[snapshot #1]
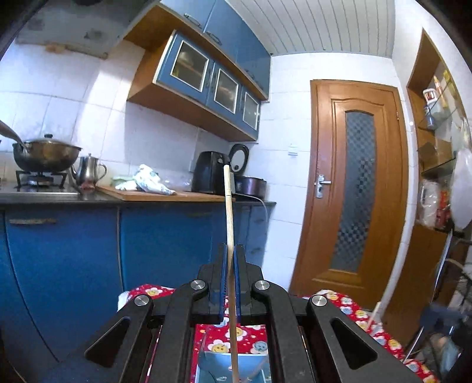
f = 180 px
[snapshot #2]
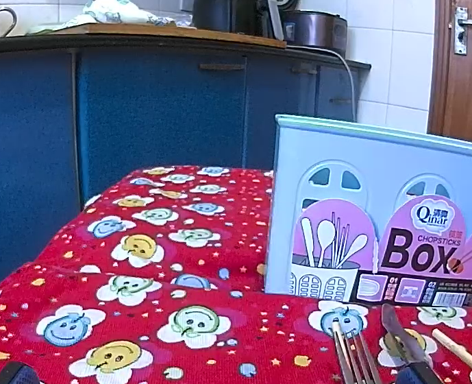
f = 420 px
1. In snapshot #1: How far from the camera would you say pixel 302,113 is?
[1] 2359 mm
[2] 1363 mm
2
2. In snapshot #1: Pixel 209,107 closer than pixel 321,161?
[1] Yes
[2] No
1
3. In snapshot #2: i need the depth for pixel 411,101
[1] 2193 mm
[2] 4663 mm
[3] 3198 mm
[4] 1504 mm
4
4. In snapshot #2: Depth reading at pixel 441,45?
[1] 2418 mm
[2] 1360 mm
2
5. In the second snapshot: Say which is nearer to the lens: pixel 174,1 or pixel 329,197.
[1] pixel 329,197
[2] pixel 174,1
1
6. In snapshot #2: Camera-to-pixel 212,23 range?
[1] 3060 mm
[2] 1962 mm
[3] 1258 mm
3
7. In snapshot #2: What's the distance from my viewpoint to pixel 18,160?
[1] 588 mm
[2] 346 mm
1
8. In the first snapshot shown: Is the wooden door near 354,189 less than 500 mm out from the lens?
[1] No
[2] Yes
1
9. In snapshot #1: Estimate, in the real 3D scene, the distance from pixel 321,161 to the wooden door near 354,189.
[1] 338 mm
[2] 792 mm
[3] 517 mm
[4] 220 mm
1
